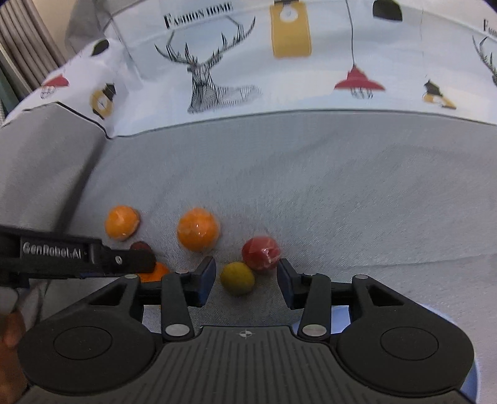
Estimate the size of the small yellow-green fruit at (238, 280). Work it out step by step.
Physical size ≈ 2.8 cm
Endpoints: (229, 263), (245, 294)
Apparent size = sqrt((245 - 229)^2 + (294 - 263)^2) = 35 px
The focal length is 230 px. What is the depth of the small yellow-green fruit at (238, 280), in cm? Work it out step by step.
Distance = focal length * physical size / apparent size = 230 * 2.8 / 35 = 18.4 cm
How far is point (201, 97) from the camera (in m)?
0.358
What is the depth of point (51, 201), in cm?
24.4
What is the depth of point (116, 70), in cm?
34.9
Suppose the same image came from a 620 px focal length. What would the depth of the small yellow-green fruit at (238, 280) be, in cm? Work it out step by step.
Distance = focal length * physical size / apparent size = 620 * 2.8 / 35 = 49.6 cm
